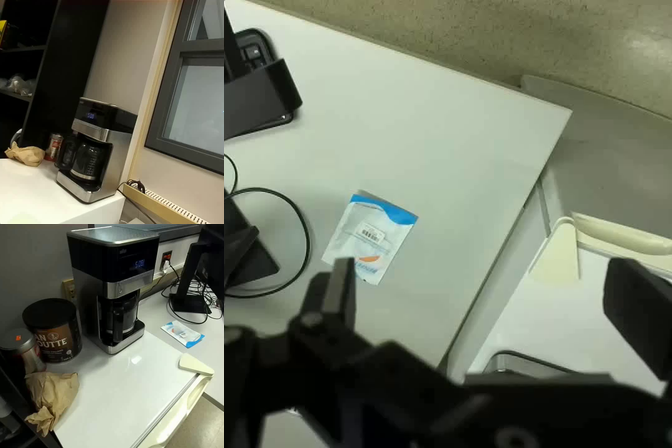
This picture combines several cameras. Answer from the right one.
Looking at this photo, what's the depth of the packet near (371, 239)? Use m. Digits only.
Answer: 0.924
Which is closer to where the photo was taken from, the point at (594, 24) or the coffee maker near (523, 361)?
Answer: coffee maker near (523, 361)
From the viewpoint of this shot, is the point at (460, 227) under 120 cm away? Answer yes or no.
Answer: Yes.
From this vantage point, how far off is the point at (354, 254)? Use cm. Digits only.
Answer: 94.8
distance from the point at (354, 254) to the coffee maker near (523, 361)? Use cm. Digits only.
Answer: 39.4
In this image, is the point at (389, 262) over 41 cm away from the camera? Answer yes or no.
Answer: Yes.
